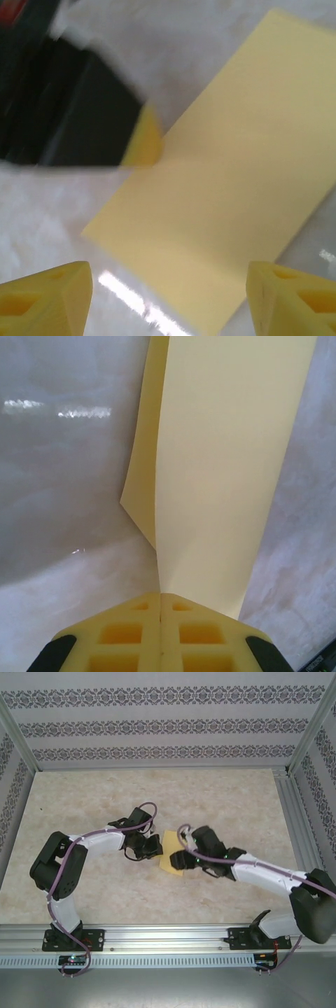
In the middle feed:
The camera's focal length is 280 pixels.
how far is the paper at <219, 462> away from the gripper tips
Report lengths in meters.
approximately 0.068 meters

